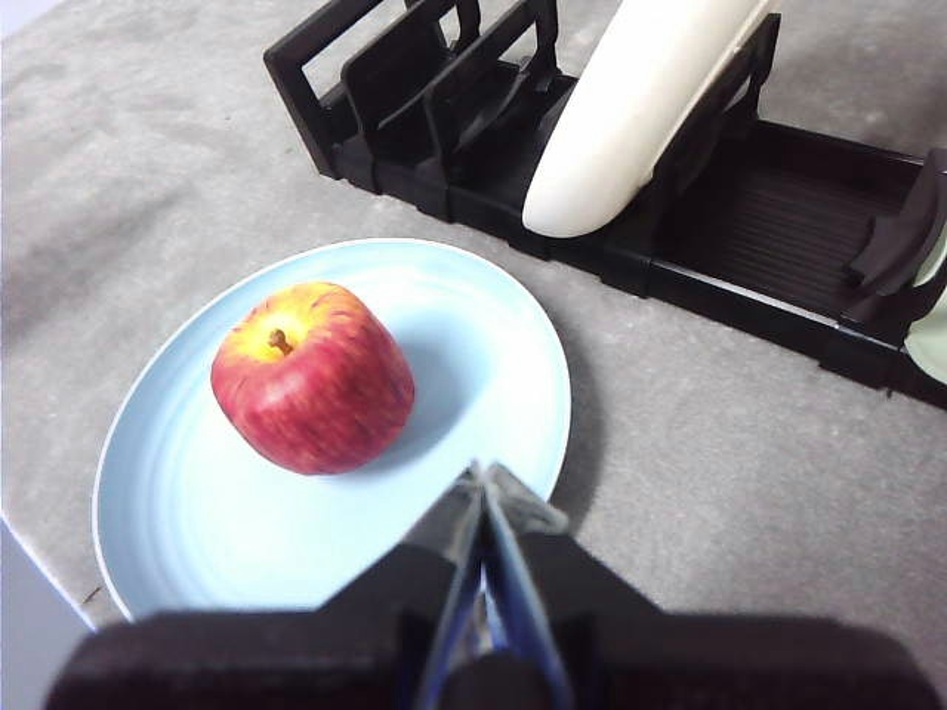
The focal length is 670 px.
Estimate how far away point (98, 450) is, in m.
0.32
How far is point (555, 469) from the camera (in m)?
0.24
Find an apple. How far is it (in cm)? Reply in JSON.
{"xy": [311, 376], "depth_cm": 23.1}
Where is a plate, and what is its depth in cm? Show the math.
Location: (201, 525)
Endpoints: (94, 529), (547, 317)
Size in pixels = sqrt((547 - 94)^2 + (529 - 317)^2) = 500 px
Actual size: about 20.3 cm
Depth = focal length * actual size / size in pixels = 670 * 20.3 / 500 = 27.2 cm
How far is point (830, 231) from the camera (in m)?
0.30
